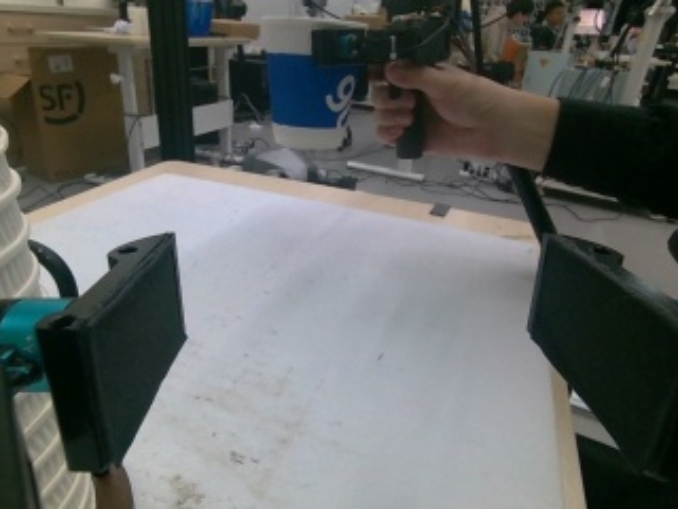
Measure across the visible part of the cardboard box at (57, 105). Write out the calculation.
True span ≈ 65.1 cm
Endpoints: (50, 50), (68, 178)
Span in the image = sqrt((68 - 50)^2 + (178 - 50)^2) = 129 px
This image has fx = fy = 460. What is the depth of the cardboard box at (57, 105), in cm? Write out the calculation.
Depth = focal length * true span / span in the image = 460 * 65.1 / 129 = 232.1 cm
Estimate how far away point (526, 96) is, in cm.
37.3
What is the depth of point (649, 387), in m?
0.071
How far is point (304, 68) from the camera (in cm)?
32.9
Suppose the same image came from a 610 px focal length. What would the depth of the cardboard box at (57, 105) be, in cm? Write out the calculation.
Depth = focal length * true span / span in the image = 610 * 65.1 / 129 = 307.8 cm
